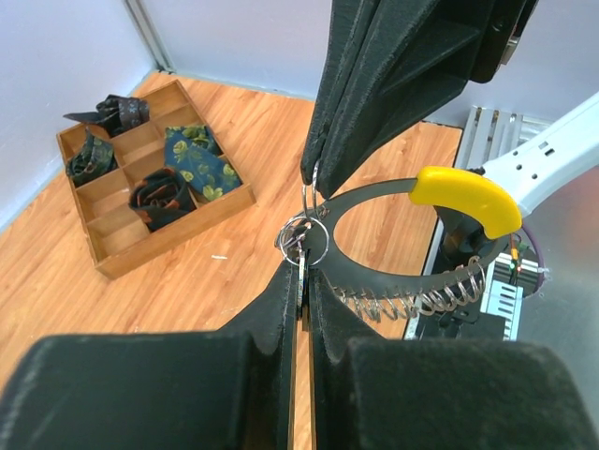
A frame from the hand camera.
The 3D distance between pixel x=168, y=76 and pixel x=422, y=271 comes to 72.2 cm.
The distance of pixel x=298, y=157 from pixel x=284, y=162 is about 2.8 cm.
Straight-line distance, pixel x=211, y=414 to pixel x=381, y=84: 11.1 cm.
